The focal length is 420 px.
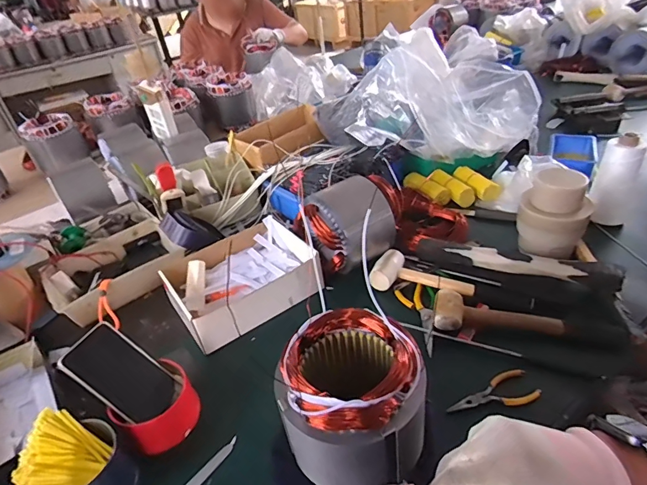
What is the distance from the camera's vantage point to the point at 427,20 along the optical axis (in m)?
2.357

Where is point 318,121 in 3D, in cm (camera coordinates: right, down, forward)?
(-1.3, -30.5, 105.5)

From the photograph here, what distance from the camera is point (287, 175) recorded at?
94.1 cm

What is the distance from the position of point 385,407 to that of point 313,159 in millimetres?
676

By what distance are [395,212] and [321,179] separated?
0.651ft

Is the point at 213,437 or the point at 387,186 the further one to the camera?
the point at 387,186

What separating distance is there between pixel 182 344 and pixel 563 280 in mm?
638

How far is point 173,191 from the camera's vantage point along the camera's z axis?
876 mm

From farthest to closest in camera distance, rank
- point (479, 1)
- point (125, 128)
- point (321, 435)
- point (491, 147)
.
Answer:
point (479, 1)
point (125, 128)
point (491, 147)
point (321, 435)

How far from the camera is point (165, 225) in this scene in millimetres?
839

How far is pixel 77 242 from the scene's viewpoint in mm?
923

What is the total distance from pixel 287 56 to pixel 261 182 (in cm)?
81.1

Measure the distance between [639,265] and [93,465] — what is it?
2.936 ft

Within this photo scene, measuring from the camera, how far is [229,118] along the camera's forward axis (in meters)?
1.511

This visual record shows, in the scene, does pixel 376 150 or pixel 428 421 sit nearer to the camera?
pixel 428 421

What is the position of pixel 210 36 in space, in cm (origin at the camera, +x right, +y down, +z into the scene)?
(-58.7, -107.5, 218.4)

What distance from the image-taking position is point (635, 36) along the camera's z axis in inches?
58.63

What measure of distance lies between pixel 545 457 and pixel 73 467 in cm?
49.6

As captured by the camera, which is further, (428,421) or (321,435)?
(428,421)

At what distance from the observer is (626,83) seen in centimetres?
140.0

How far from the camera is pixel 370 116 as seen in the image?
38.02 inches

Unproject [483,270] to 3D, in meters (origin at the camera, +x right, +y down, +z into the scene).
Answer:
(0.285, 0.051, 0.744)

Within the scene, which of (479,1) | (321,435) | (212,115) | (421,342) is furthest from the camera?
(479,1)
